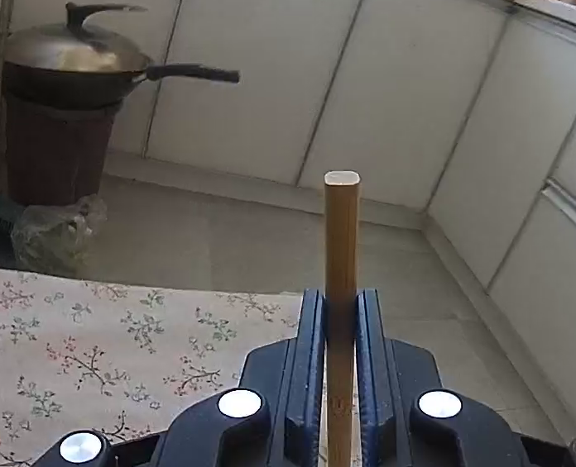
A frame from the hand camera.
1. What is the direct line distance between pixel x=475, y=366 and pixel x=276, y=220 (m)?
around 0.635 m
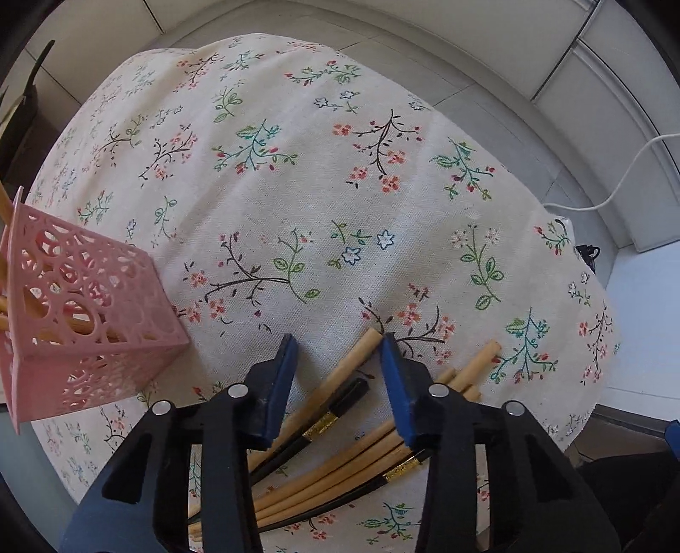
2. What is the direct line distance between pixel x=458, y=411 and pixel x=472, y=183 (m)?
around 0.121 m
